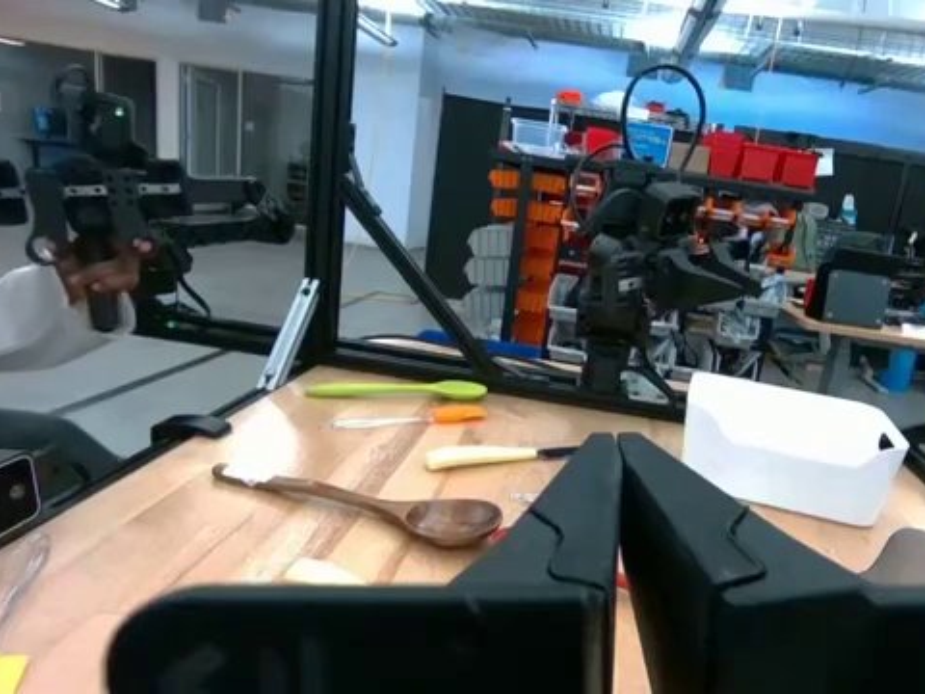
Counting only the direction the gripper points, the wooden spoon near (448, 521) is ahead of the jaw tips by 11 inches.
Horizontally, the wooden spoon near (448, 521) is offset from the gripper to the left.
